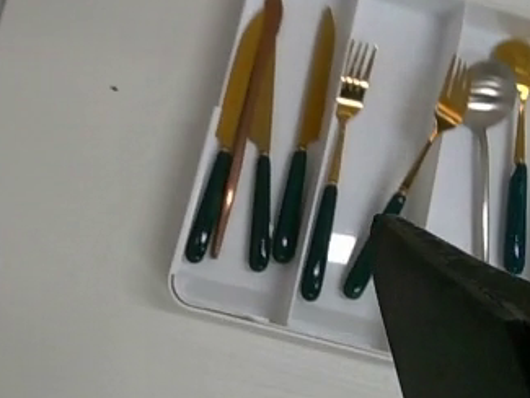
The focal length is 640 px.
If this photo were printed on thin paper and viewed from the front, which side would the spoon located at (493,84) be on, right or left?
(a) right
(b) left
a
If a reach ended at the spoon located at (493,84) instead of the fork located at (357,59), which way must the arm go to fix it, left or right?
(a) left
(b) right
a
